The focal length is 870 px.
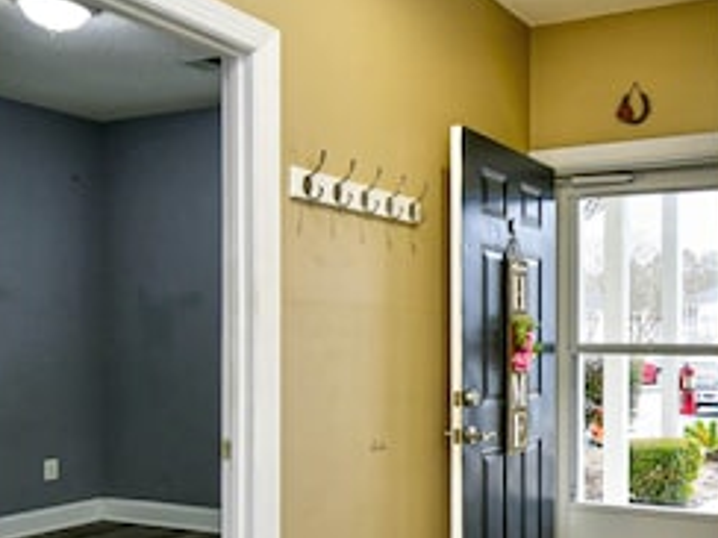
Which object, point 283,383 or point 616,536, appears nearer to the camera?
point 283,383

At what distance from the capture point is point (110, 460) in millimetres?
6358

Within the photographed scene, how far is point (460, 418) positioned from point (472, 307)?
455 mm

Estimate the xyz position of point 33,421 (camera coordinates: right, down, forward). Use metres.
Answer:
(-2.07, 1.02, 5.99)

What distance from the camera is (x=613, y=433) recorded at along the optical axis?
4.13 m

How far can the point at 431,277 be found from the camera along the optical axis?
11.5 ft

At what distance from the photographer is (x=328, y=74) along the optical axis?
9.73ft

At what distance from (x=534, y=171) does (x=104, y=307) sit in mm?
3642

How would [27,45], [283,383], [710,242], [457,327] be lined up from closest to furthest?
[283,383] < [457,327] < [710,242] < [27,45]

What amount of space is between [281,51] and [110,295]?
405 cm

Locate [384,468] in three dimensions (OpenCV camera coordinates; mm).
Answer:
(105, 739, 3160)

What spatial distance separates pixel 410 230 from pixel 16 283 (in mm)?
3482

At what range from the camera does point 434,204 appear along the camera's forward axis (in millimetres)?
3524

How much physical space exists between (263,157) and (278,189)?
0.34 ft

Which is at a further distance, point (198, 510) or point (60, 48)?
point (198, 510)

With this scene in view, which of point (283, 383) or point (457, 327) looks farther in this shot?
point (457, 327)

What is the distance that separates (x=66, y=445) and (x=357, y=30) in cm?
418

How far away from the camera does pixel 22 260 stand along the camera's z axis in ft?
19.6

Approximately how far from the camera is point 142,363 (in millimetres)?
6264

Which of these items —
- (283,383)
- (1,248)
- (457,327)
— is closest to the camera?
(283,383)

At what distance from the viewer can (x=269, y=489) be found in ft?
8.44

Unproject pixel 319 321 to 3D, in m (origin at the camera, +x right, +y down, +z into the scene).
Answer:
(-0.11, 0.18, 2.88)

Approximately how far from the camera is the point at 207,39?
2.55 metres
